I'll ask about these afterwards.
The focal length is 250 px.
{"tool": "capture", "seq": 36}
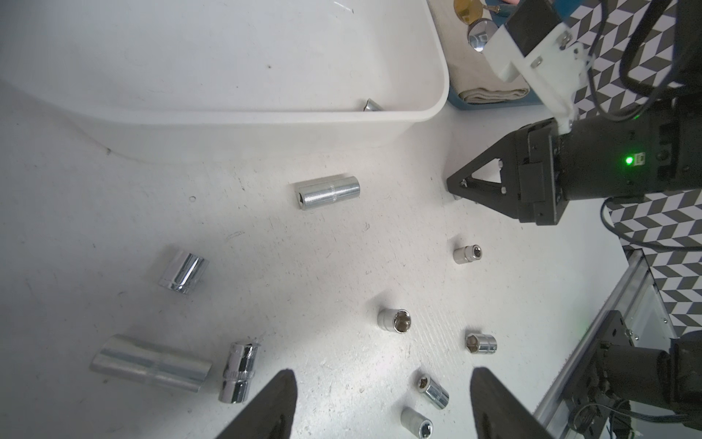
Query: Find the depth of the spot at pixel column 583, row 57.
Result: ~0.171 metres
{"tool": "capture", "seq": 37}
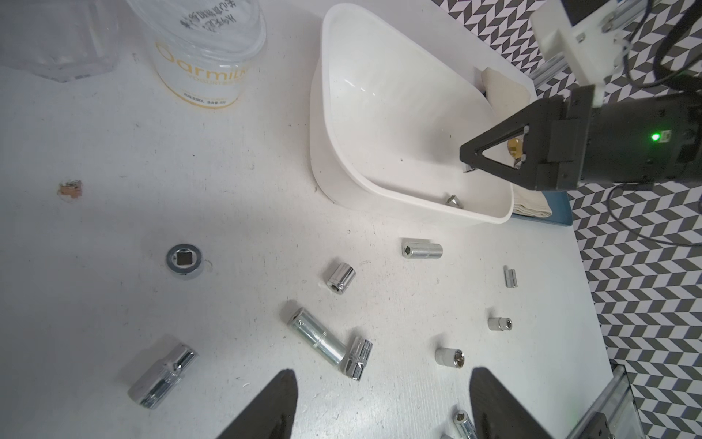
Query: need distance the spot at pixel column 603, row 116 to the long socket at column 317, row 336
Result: ~0.258 metres
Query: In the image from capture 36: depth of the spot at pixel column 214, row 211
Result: ~0.160 metres
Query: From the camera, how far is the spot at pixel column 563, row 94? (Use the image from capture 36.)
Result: ~0.176 metres
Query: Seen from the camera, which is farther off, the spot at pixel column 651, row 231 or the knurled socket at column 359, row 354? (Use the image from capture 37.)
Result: the spot at pixel column 651, row 231
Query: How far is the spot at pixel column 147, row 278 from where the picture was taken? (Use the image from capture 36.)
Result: ~0.138 metres
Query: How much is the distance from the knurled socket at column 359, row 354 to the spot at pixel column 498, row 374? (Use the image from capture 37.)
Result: ~0.215 metres
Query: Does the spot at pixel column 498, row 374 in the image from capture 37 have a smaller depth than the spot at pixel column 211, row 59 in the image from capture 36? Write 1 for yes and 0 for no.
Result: 0
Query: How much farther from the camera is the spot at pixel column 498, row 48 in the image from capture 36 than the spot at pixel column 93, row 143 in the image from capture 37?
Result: 0.034 metres
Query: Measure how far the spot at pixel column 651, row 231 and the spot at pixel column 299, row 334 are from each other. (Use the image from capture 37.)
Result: ~0.727 metres
